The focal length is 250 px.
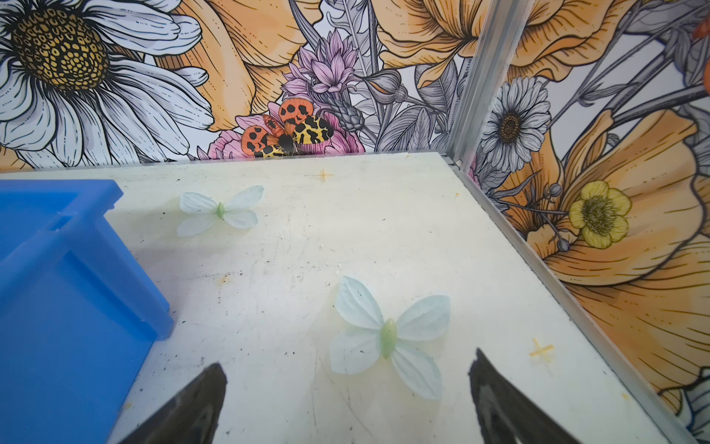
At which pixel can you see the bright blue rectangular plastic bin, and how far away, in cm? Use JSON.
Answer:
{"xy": [69, 308], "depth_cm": 13.0}

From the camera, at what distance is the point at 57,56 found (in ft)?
1.001

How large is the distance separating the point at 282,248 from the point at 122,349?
0.142 metres

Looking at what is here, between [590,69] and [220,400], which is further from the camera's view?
[590,69]

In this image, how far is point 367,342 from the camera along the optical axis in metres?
0.202

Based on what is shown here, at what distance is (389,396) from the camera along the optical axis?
0.176 m

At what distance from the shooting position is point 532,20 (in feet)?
1.030

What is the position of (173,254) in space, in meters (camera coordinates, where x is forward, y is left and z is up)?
(0.258, 0.182, -0.021)

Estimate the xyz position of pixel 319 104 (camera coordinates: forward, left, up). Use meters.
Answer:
(0.389, 0.046, 0.189)

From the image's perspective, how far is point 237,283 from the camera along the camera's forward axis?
0.236 metres

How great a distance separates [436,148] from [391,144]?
9.1 centimetres

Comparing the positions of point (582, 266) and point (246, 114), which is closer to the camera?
point (582, 266)

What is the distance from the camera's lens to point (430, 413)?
0.170 m

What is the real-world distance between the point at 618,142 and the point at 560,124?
0.065 meters

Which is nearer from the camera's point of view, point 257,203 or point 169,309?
point 169,309

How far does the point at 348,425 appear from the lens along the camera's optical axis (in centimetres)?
16.4

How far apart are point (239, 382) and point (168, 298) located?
0.105m

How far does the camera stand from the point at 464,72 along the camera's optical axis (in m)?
0.390
